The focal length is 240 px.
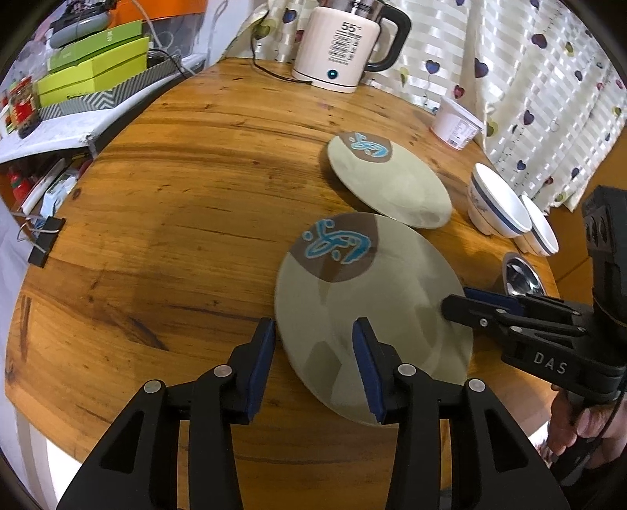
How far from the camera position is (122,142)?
0.614ft

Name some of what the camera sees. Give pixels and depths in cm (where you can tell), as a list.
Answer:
- binder clip [42, 243]
- white plastic tub [456, 123]: 36.2 cm
- cream electric kettle [341, 42]
- steel bowl [523, 274]

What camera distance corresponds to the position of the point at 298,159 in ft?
0.757

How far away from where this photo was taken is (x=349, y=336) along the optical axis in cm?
13.7

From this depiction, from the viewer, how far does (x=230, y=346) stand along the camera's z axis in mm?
129

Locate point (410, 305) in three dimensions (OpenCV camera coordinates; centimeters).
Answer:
(7.0, 3.0, 15.8)

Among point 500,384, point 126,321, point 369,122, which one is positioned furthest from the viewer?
point 369,122

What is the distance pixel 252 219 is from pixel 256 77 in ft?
1.198

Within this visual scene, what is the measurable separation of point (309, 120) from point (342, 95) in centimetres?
18.1

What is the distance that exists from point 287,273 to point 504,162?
1058 millimetres

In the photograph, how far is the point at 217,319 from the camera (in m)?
0.135

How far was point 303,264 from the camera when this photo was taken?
0.143 m

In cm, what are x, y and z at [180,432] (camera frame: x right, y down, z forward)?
(-7.3, 9.4, 9.4)

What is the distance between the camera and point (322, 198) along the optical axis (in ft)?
0.684

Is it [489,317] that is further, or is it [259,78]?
[259,78]

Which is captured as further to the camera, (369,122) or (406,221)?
(369,122)

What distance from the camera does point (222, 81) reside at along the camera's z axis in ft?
1.030

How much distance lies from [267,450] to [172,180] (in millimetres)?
215
